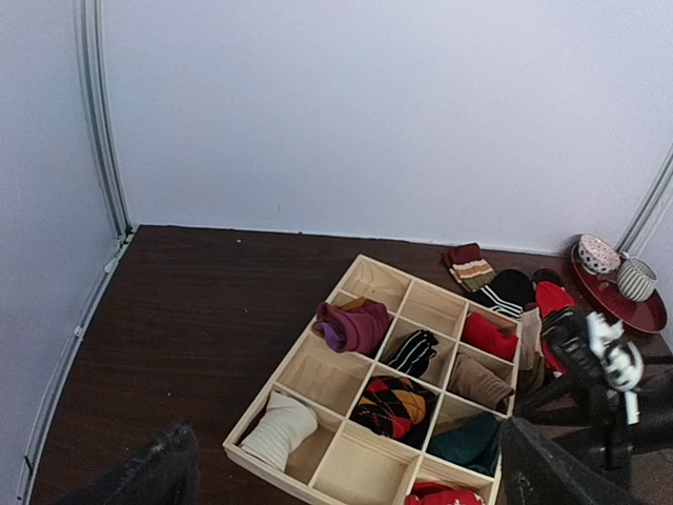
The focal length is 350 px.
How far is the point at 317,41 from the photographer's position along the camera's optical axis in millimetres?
439

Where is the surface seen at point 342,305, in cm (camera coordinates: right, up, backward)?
(-0.5, -5.8, -48.1)

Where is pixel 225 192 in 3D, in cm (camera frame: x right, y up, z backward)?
(-21.1, 12.4, -58.5)

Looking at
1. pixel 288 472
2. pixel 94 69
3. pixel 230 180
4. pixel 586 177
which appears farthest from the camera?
pixel 586 177

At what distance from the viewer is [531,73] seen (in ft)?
1.58

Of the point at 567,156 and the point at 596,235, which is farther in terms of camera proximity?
the point at 596,235

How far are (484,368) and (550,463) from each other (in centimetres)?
37.1

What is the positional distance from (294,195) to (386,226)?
183 mm

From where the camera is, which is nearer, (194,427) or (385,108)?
(194,427)

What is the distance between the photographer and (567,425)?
24.2cm

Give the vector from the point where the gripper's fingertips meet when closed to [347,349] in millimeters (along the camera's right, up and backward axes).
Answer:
(0, -45, -294)

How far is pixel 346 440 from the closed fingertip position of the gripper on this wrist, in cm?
30.8

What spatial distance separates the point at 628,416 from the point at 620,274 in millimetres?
660

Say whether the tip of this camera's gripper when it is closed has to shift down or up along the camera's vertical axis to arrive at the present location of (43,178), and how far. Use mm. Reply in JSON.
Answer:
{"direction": "up", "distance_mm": 160}

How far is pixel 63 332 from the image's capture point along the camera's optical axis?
1.216ft

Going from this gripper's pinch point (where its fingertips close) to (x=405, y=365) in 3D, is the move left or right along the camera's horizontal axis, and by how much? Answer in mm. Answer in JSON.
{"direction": "right", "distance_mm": 71}

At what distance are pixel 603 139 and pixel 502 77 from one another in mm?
288

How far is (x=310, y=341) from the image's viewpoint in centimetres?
42.7

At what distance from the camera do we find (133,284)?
0.48 metres

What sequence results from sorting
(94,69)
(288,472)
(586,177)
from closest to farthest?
(288,472) → (94,69) → (586,177)

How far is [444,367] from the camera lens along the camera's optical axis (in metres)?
0.43

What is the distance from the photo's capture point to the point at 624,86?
1.603 feet

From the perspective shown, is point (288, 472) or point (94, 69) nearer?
point (288, 472)

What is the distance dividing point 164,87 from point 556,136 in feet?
2.26

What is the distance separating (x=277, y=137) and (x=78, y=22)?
370 millimetres

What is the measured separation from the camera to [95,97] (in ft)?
1.35

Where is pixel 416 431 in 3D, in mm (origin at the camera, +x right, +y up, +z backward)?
(76, -181, -345)
